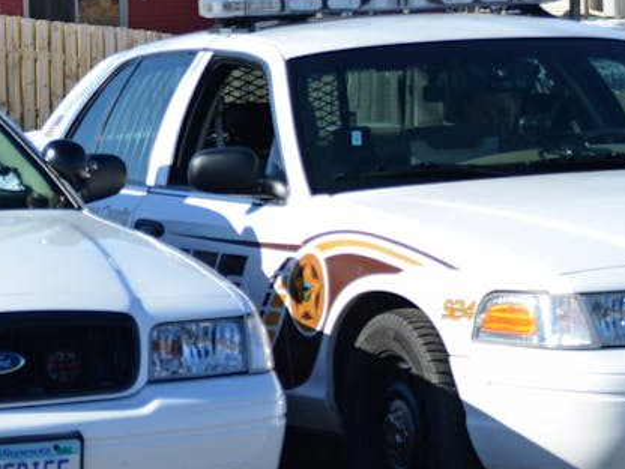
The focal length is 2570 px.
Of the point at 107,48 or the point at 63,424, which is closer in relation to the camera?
the point at 63,424

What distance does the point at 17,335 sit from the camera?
6.67 meters

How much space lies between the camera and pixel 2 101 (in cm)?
2933

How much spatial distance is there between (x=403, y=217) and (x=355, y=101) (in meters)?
0.96

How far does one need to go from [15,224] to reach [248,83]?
1979mm

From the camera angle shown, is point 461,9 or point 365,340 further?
point 461,9

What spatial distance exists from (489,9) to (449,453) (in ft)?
11.0

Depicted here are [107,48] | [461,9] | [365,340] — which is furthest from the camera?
[107,48]

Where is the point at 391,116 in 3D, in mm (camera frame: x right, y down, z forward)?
(272, -409, 8944)

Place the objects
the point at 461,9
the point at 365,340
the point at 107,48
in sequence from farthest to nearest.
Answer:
the point at 107,48, the point at 461,9, the point at 365,340

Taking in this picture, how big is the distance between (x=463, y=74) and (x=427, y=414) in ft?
5.89

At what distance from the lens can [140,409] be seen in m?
6.72

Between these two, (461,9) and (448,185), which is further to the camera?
(461,9)

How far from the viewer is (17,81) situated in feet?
96.4

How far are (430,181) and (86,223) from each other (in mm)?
1348

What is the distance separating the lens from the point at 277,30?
9.49 m

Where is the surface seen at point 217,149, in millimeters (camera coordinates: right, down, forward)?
(-328, -292, 8867)

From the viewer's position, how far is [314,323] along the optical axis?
8.28m

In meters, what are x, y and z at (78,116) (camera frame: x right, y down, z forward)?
(-0.94, -0.48, 10.36)

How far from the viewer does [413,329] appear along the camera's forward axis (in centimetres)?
778

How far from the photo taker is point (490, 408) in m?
7.46

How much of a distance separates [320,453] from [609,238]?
2.34 metres

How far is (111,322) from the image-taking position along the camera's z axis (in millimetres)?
6760
